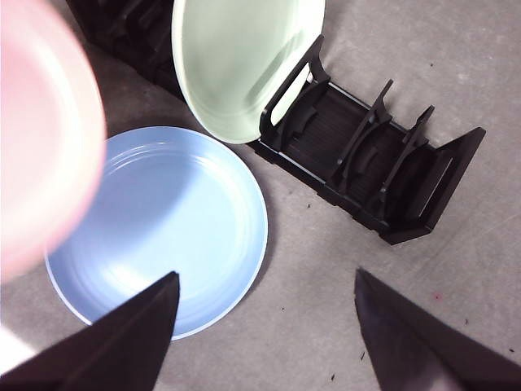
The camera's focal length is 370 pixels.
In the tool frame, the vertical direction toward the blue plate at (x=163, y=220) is down.
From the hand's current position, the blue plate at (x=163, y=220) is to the left.
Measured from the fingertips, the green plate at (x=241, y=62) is 10.8 in away.
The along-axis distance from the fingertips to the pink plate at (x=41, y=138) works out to 5.6 in.
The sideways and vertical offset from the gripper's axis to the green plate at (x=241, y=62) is 1.0 in to the left and 2.5 in up.
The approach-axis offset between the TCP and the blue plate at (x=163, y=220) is 8.9 in.
